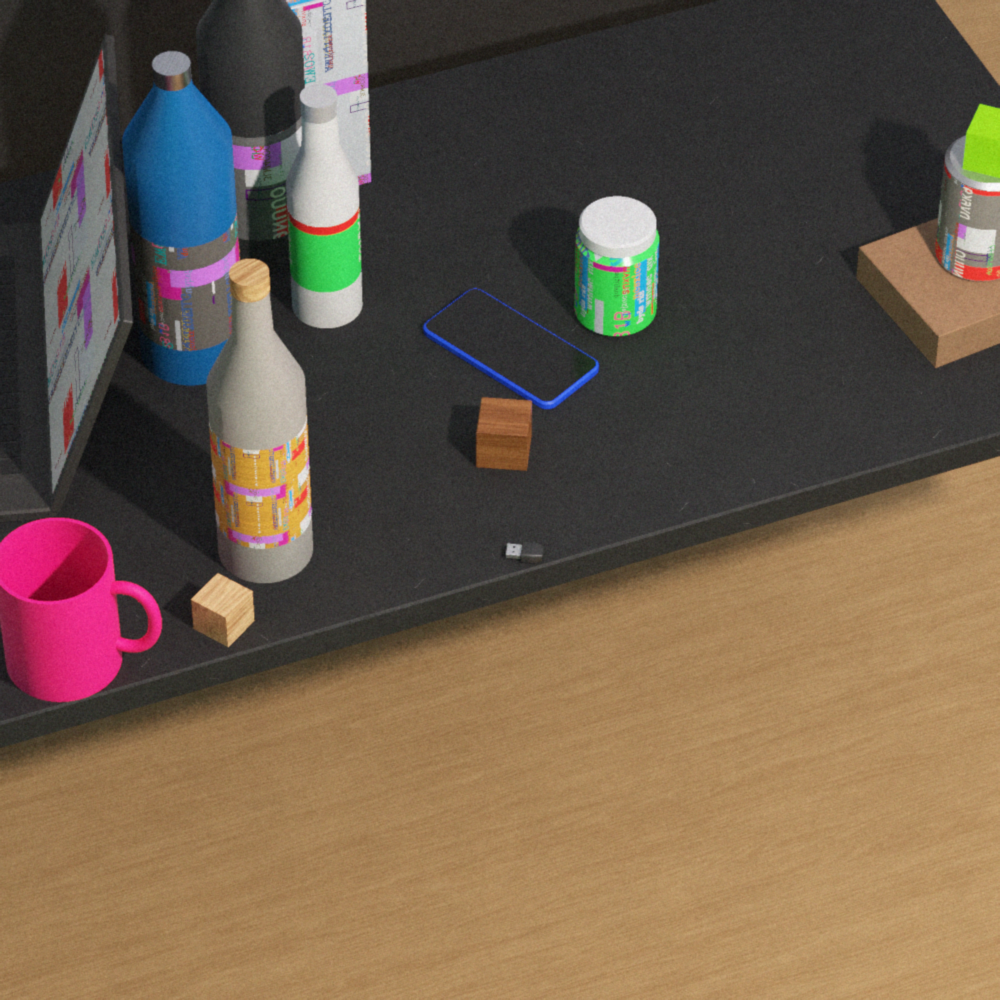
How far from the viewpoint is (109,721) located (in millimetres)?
4192

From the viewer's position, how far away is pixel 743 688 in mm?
4224

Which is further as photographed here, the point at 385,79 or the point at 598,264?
the point at 385,79

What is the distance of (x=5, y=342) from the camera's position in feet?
10.95

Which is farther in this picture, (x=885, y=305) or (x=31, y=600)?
(x=885, y=305)

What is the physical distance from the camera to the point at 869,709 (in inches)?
165.50

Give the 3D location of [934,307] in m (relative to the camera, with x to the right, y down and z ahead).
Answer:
(0.365, -0.162, 3.332)

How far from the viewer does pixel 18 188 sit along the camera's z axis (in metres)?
3.49

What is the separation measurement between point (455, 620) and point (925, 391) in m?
1.08

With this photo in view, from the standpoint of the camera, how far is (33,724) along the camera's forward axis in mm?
3075

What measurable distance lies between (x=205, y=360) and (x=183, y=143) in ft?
0.75

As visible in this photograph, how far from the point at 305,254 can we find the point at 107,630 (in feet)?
1.40

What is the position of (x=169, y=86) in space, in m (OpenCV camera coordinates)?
(-0.260, -0.326, 3.125)

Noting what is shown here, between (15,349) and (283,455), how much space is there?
14.48 inches

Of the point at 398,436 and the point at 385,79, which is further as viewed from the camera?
the point at 385,79

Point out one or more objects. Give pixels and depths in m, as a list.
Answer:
- block (504,434): 3.222 m
- jar (616,266): 3.297 m

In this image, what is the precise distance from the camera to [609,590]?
432.3 centimetres

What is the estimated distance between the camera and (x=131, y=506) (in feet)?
10.57
